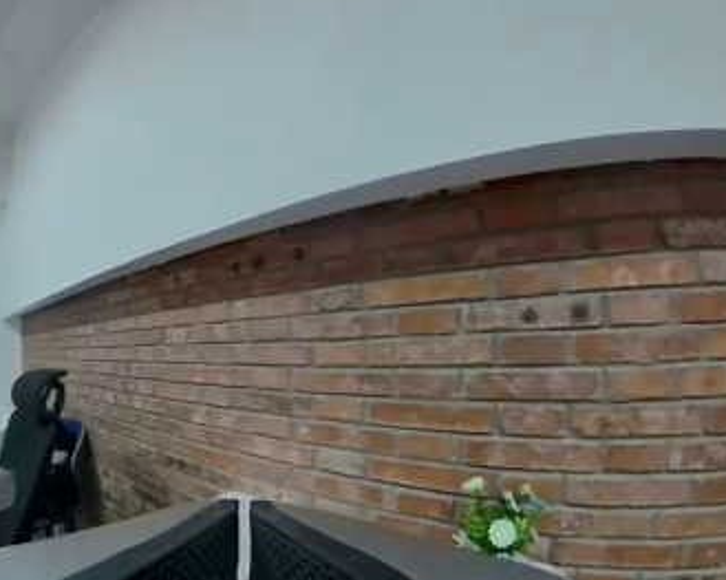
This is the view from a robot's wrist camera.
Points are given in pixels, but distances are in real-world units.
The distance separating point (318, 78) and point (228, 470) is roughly 37.8 in.
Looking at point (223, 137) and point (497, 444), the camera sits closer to point (497, 444).
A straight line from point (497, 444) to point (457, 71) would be 24.5 in long.
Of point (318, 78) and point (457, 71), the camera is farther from point (318, 78).
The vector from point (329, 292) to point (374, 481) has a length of 16.1 in.
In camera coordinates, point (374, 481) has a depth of 25.0 in.
